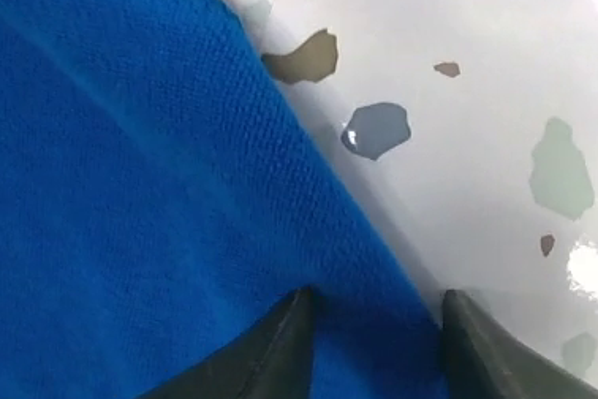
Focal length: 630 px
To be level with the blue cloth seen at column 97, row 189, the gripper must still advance 2 cm.
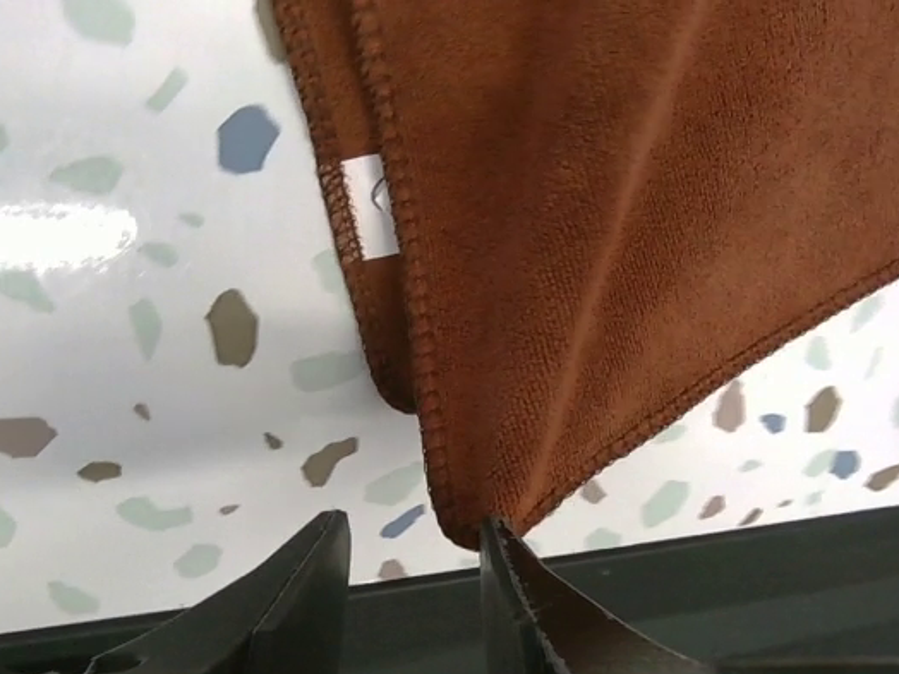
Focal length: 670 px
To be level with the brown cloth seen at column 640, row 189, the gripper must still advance 8 cm.
